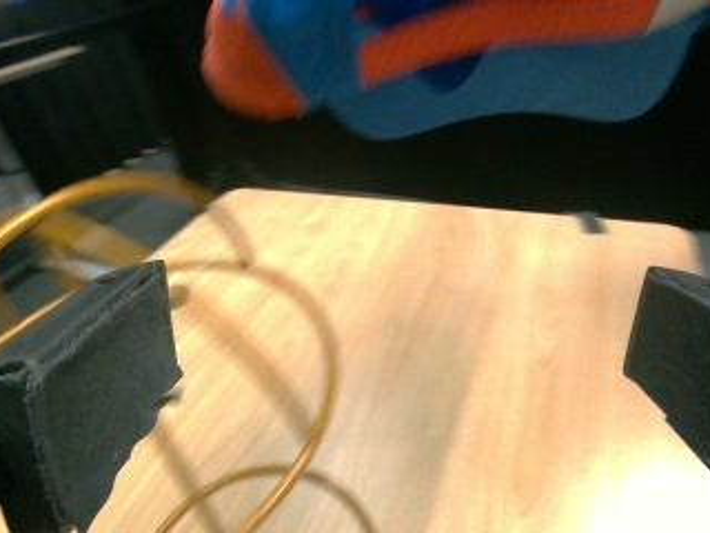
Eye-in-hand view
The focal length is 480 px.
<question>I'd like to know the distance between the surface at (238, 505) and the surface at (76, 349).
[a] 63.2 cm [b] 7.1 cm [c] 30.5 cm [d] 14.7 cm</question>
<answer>c</answer>
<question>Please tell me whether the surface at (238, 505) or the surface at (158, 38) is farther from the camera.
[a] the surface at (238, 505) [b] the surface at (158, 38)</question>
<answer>b</answer>
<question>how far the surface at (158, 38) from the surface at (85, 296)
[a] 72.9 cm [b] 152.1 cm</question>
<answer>b</answer>
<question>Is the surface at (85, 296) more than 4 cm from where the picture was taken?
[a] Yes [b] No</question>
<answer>a</answer>
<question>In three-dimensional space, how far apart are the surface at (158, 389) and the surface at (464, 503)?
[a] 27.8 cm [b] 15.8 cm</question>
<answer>a</answer>
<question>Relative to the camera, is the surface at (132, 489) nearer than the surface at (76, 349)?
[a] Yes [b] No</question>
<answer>b</answer>
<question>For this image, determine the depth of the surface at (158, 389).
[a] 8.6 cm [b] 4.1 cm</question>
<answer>a</answer>
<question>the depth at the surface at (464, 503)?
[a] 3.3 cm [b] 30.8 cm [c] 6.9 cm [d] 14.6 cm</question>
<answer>b</answer>
